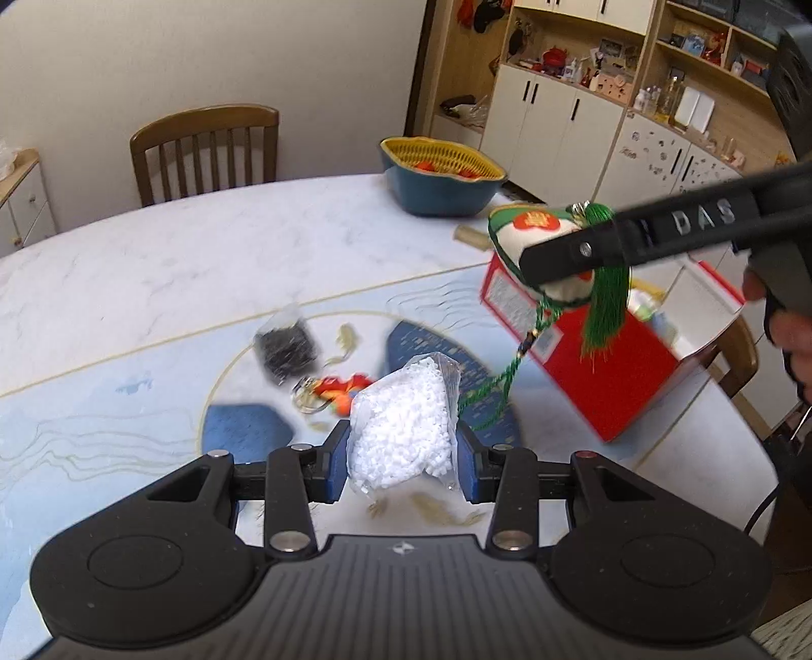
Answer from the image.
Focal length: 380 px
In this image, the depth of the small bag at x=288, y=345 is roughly 28 cm.
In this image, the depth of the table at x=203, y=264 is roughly 39 cm.
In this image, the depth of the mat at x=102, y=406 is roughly 24 cm.
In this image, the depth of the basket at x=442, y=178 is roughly 46 cm.
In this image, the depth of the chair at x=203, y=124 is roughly 86 cm.
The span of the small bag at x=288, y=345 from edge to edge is 5 cm.
